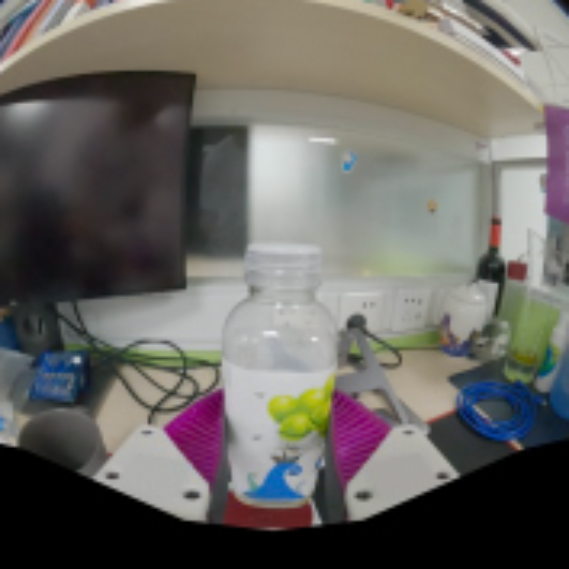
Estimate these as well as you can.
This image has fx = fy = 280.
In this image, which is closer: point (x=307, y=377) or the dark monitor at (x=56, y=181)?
point (x=307, y=377)

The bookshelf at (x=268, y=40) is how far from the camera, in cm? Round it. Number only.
22

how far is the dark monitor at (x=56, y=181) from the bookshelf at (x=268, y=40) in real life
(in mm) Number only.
315

